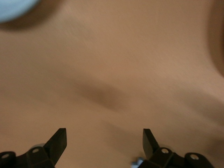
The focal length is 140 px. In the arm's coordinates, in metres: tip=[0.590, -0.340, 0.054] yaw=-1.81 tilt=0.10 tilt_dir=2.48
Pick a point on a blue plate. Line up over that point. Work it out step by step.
Blue plate: pixel (13, 7)
Going straight down, the gripper lands at: (108, 116)
Gap right in the image ≈ -0.115 m
Gap up in the image ≈ 0.161 m
Image right, in the arm's axes = (cos(yaw), sin(yaw)) = (cos(-1.81), sin(-1.81)) = (-0.237, -0.972)
Image up, in the arm's axes = (-sin(yaw), cos(yaw)) = (0.972, -0.237)
Move = gap right × image right + gap up × image up = -0.115 × (-0.237, -0.972) + 0.161 × (0.972, -0.237) = (0.184, 0.074) m
Goal = tip + move = (0.590, -0.340) + (0.184, 0.074) = (0.774, -0.266) m
Distance to move = √(0.184² + 0.074²) = 0.198 m
Lined up to begin with (within 0.02 m)? 0.198 ≥ 0.02, so no
